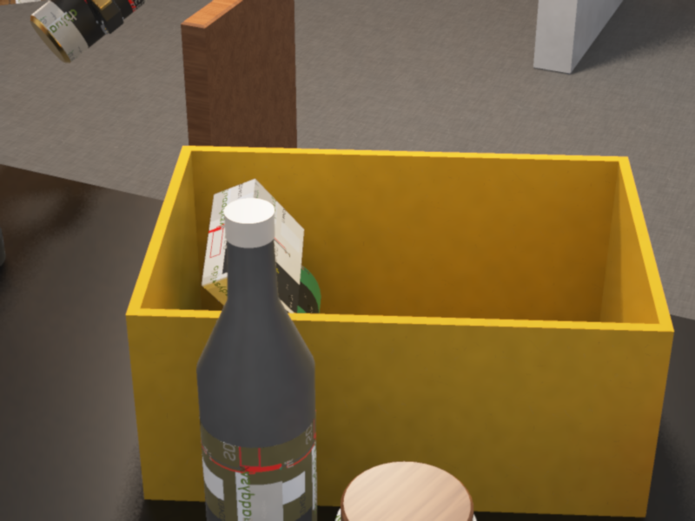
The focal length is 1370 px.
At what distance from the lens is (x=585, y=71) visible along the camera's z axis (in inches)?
127.14

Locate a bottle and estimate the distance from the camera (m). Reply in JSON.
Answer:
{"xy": [256, 387], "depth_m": 0.845}

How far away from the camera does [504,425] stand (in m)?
0.991

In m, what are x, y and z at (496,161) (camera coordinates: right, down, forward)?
(0.126, -0.084, 1.161)

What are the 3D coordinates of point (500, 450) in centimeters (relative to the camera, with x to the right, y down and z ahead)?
(11.2, 13.9, 100.3)

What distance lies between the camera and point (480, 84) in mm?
3166

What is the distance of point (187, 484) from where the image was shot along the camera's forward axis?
1.036 metres

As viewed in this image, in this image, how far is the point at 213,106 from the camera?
7.735 feet

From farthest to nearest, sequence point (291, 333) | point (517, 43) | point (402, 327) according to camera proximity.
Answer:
point (517, 43), point (402, 327), point (291, 333)

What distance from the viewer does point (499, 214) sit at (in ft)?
3.896

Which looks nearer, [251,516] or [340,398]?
[251,516]

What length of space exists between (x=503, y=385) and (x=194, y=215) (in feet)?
1.168

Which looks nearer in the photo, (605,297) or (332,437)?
(332,437)

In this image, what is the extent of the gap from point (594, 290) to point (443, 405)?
0.293 m

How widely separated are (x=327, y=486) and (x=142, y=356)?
17.5 cm

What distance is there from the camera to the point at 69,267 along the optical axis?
4.364 feet

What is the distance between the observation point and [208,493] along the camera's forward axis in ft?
2.995

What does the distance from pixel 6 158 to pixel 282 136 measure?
615 mm
